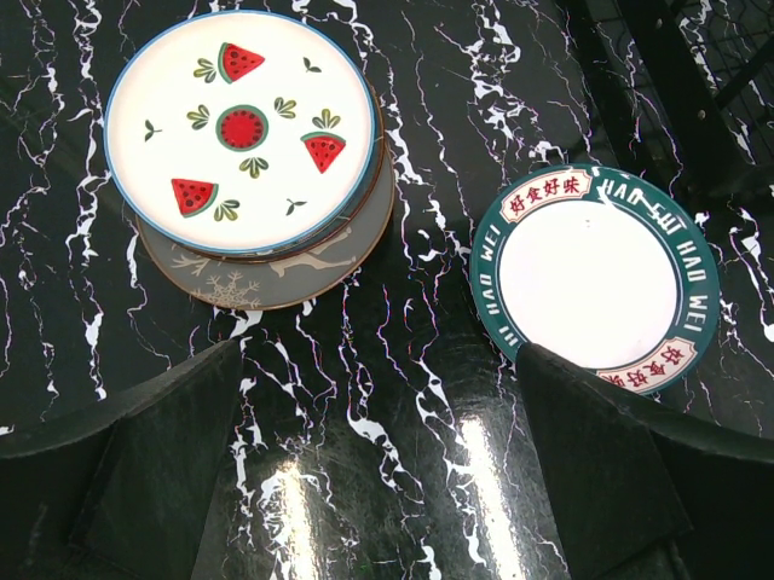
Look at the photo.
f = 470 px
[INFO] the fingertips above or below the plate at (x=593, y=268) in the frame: below
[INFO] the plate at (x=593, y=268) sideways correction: 17.2 centimeters to the right
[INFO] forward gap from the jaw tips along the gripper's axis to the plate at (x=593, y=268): 19.1 centimeters
